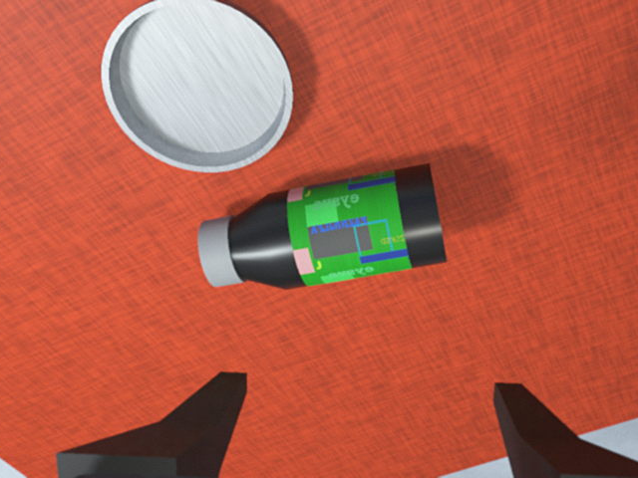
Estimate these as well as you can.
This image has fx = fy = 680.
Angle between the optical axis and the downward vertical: 37°
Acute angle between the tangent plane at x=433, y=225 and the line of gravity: 67°
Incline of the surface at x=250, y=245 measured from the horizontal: 42°
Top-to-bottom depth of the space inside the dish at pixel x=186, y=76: 0.9 cm
